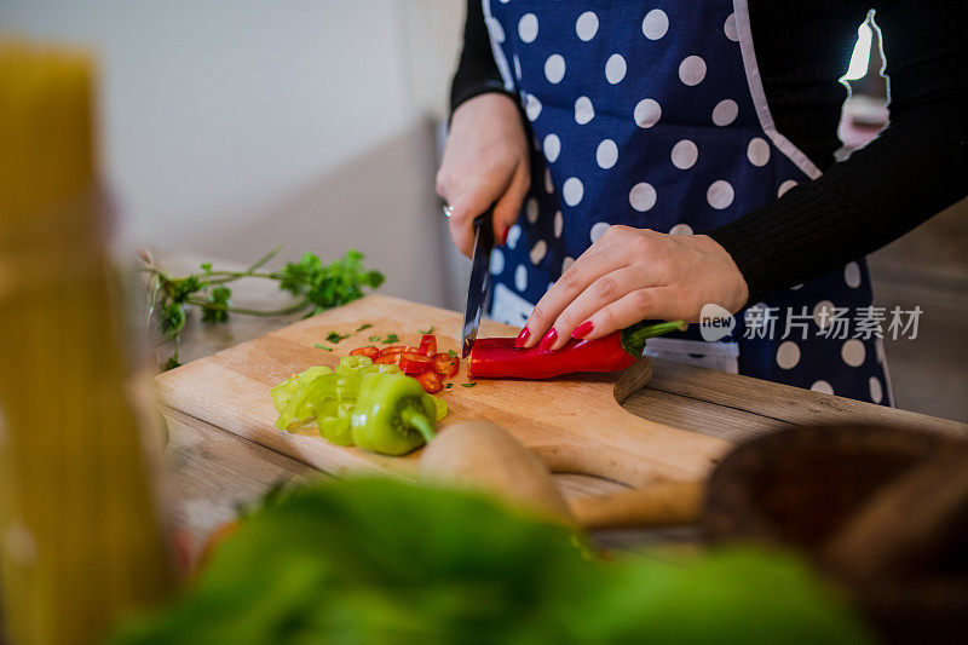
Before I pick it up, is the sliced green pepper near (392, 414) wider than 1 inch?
yes
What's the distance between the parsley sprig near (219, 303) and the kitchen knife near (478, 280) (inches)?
around 9.3 inches
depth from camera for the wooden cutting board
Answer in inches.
around 26.4 inches
